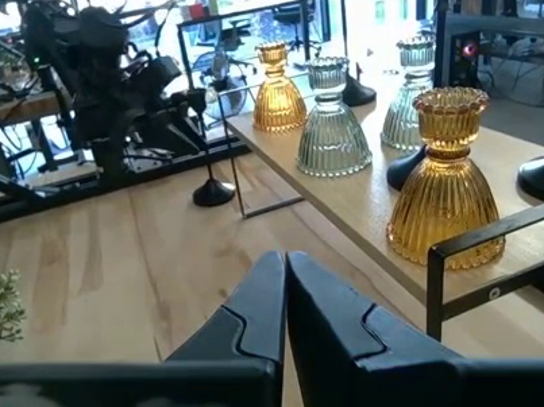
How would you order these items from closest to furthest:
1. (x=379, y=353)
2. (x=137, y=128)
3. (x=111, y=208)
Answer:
(x=379, y=353)
(x=137, y=128)
(x=111, y=208)

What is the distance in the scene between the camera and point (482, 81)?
361.3 cm

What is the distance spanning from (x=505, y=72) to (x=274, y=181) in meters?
3.658

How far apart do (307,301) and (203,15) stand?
14.298 feet

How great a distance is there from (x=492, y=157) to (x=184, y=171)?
0.562 m

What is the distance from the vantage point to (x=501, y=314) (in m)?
0.415

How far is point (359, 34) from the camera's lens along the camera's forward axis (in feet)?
14.872

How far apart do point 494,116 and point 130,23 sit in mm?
2960

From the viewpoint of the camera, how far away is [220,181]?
2.457 ft

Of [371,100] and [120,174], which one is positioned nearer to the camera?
[371,100]

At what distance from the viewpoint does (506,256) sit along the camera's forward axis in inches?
10.14

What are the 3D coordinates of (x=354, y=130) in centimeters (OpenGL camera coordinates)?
(7.1, 6.4, -38.6)

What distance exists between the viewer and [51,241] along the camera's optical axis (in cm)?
64.3

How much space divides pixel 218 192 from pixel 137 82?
200mm

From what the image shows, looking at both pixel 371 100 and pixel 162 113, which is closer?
pixel 371 100

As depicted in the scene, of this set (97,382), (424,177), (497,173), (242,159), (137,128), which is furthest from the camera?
(242,159)

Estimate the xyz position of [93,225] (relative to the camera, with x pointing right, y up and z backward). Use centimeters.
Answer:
(-27.7, -3.4, -66.9)

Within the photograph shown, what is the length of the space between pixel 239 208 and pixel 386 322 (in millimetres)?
595

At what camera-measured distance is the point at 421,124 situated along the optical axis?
25.0cm

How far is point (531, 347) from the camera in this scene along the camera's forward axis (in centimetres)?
37.9

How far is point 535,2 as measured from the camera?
3.271m

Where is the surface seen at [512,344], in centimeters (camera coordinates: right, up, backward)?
(20.4, -12.0, -38.4)

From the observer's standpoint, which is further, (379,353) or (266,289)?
(266,289)
